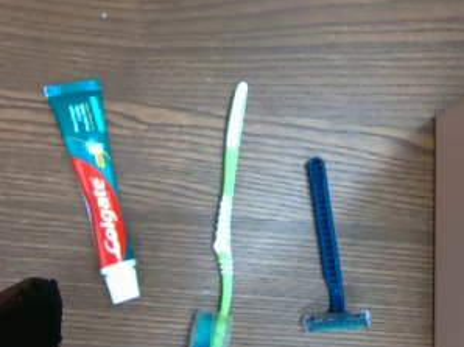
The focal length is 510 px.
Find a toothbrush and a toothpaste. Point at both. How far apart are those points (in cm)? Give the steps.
Toothbrush: at (212, 324), depth ≈ 31.0 cm
Toothpaste: at (73, 97), depth ≈ 32.6 cm
Difference across the image ≈ 16.8 cm
Depth difference = 32.6 − 31.0 = 1.6 cm
Total distance = √(difference across the image² + depth difference²) = √(16.8² + 1.6²) = 16.9 cm
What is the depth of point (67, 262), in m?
0.31
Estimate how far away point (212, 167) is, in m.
0.34
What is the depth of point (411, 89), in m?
0.39
